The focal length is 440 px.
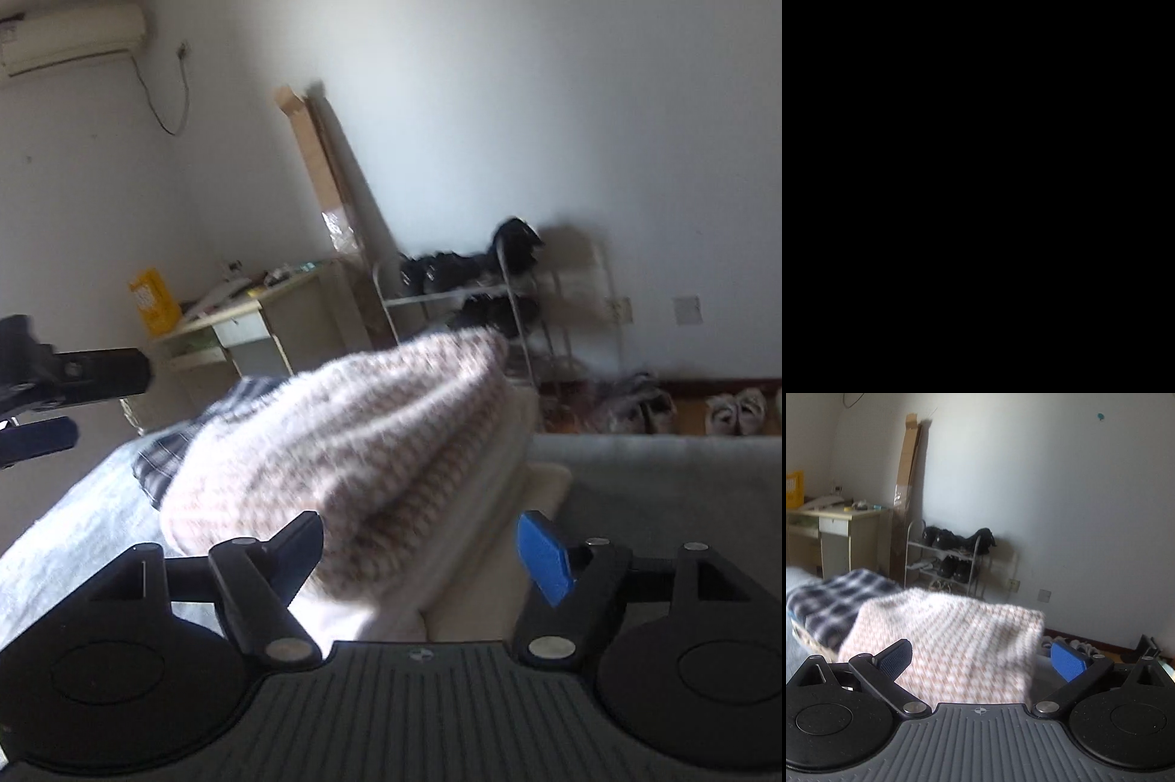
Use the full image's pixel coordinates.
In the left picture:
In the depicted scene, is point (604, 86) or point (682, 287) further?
point (682, 287)

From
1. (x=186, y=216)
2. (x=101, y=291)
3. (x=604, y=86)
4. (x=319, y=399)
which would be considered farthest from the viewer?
(x=186, y=216)

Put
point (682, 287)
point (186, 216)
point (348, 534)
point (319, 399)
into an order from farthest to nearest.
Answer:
point (186, 216)
point (682, 287)
point (319, 399)
point (348, 534)

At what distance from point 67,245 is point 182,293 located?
60.5cm

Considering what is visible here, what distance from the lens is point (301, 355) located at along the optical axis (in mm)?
1486

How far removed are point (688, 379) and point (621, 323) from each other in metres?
0.295

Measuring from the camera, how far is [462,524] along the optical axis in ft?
0.922

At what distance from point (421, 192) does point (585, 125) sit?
0.578 metres

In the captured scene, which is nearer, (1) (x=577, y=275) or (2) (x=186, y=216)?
(1) (x=577, y=275)

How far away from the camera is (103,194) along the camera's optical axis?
5.139ft

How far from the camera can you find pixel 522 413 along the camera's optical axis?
353 mm

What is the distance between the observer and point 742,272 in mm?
968

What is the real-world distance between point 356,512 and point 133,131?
229.8cm

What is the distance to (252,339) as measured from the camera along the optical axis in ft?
4.711

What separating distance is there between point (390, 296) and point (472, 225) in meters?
0.356

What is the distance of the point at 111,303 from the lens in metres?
1.624

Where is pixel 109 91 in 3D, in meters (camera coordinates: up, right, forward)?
(1.471, -1.402, 1.507)

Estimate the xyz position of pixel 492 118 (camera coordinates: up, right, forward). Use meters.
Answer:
(0.815, 0.287, 1.139)

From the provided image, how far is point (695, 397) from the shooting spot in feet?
3.906

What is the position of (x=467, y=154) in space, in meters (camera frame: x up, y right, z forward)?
(0.731, 0.225, 1.237)

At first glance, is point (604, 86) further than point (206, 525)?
Yes

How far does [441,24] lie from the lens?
3.385 ft

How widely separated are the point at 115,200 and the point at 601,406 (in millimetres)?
2114
